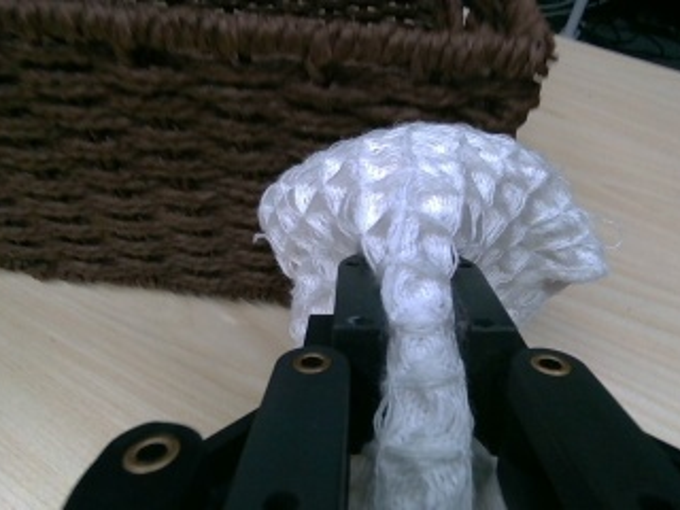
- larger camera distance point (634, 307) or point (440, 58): Point (634, 307)
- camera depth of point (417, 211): 9.1 cm
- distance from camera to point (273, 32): 11.5 cm
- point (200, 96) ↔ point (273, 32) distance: 3.1 cm
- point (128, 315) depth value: 20.7 cm
